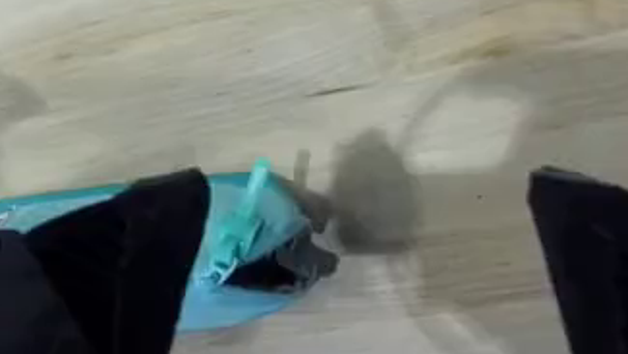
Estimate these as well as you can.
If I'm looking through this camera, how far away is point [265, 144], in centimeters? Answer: 42.2 cm
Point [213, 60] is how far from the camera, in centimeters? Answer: 43.0 cm
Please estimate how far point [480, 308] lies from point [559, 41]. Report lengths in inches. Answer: 6.1 in
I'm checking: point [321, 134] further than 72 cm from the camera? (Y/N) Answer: N
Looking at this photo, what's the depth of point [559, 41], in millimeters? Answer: 380 mm
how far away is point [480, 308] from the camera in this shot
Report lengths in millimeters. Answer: 394 mm
